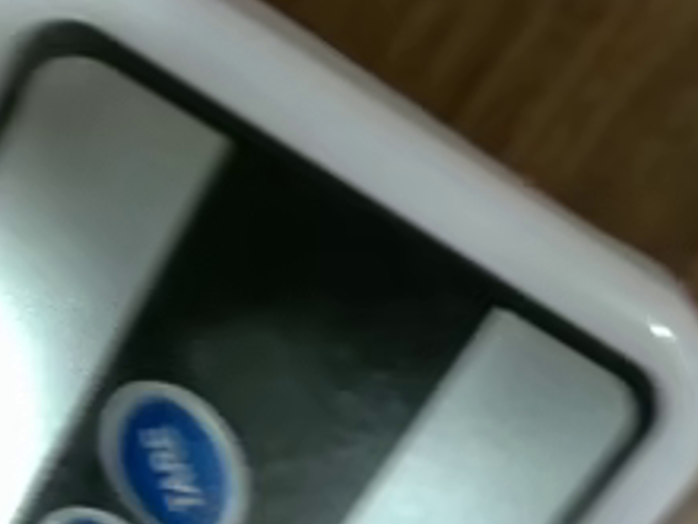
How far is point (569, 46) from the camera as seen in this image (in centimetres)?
9.0

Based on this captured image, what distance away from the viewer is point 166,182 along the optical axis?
0.263 feet

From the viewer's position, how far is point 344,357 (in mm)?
83

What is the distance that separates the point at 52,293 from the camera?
0.08 m

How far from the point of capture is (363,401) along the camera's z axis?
0.08 meters

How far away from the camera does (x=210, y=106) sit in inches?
3.07

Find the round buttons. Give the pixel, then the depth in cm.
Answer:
(166, 468), 8.8 cm

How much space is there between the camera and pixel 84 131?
0.262 ft

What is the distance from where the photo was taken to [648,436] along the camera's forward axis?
8.1cm

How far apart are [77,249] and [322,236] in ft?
0.06

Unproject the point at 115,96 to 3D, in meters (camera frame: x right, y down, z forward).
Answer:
(-0.016, -0.012, 0.079)

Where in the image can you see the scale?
(236,417)

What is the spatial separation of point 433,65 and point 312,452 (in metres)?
0.04

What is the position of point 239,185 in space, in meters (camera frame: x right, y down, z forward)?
(-0.008, -0.005, 0.079)
